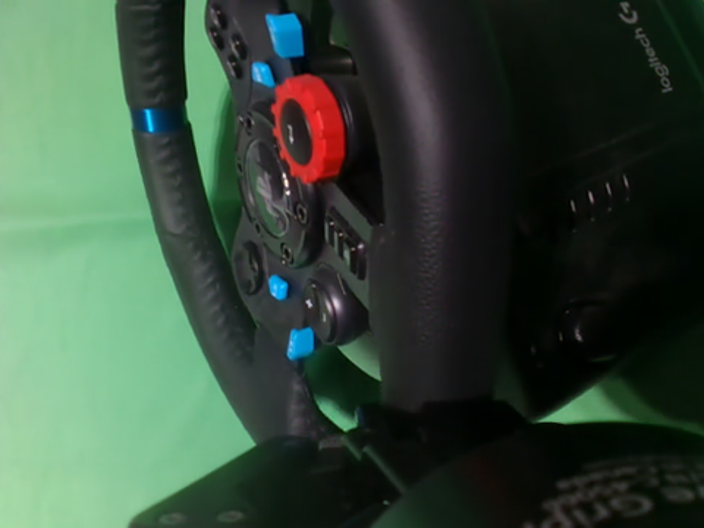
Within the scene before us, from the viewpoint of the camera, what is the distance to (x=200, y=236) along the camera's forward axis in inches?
10.68

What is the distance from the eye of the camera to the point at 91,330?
1.541ft

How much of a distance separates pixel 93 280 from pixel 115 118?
11.8 cm

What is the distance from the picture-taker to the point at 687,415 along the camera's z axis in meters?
0.384

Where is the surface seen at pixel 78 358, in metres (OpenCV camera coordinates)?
(-0.197, 0.068, 0.471)

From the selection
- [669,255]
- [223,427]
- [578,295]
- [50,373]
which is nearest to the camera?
[578,295]

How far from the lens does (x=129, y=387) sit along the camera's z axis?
462 mm

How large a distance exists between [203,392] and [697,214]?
1.043ft

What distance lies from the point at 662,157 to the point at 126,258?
34.9 centimetres

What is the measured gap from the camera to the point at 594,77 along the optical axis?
0.251 m

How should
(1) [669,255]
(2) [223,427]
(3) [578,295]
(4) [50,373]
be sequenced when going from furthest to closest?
(4) [50,373] → (2) [223,427] → (1) [669,255] → (3) [578,295]

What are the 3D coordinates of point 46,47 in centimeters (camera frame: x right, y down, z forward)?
(-22.8, -16.1, 48.8)

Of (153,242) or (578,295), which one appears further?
(153,242)

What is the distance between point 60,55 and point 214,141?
14.5 centimetres

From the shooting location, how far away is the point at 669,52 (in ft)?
0.873

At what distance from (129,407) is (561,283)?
336 mm

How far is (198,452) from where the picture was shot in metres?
0.448

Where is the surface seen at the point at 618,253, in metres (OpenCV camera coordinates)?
(0.096, -0.004, 0.246)

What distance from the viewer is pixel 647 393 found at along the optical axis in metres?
0.390

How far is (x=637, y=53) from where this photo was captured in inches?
10.26

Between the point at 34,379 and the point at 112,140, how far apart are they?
184 millimetres

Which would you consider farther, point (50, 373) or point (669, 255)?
point (50, 373)
